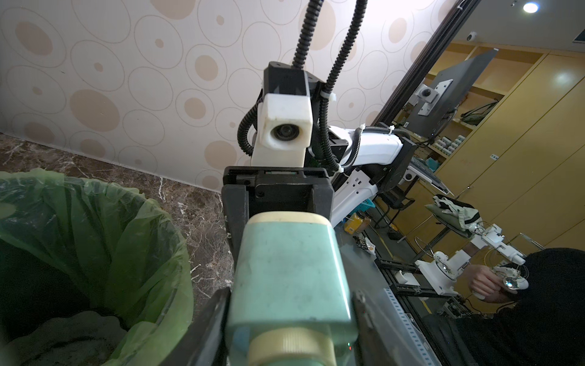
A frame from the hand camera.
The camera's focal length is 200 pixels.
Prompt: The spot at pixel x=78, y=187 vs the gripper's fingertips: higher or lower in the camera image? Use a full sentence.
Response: In the camera image, the spot at pixel x=78, y=187 appears higher than the gripper's fingertips.

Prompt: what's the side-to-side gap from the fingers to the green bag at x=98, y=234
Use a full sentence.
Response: The lateral shift required before the jaws line up with the green bag at x=98, y=234 is 21.8 centimeters to the left.

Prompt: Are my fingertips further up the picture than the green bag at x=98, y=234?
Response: No.

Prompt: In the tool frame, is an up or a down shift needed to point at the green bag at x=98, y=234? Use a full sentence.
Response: In the gripper's own frame, pointing straight at the green bag at x=98, y=234 requires the gripper to move down.

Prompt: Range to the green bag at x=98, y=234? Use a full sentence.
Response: Along the camera's viewing axis, the green bag at x=98, y=234 is 23.2 centimeters out.

